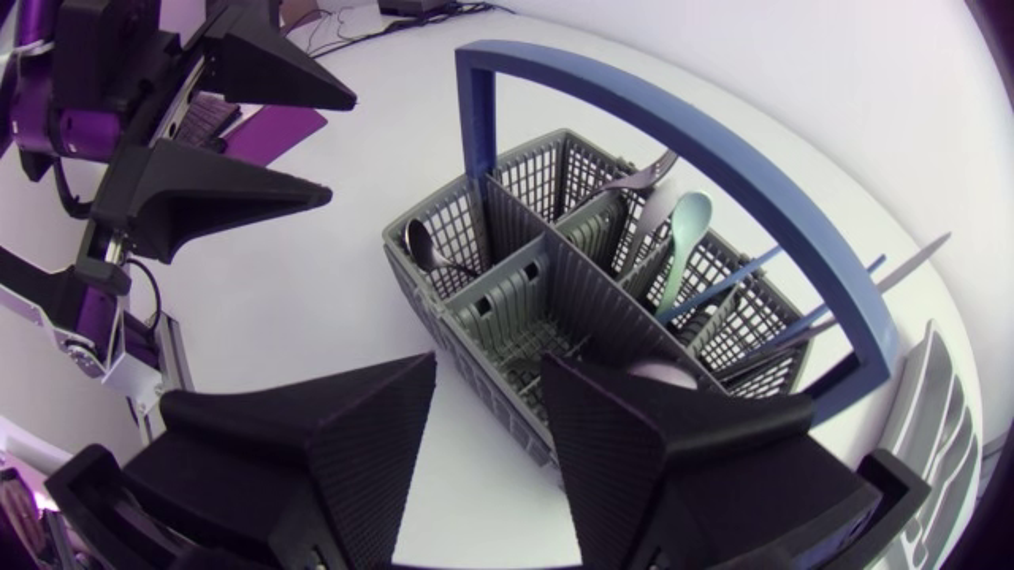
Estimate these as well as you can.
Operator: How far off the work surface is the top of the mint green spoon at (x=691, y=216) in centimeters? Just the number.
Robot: 13.9
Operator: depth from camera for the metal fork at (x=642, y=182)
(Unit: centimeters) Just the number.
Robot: 19.5
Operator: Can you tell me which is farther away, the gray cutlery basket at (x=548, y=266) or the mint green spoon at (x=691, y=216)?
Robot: gray cutlery basket
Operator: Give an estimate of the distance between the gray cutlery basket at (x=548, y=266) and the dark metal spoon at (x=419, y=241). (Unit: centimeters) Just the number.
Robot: 7.8
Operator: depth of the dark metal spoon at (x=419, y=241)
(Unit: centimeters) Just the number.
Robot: 20.5
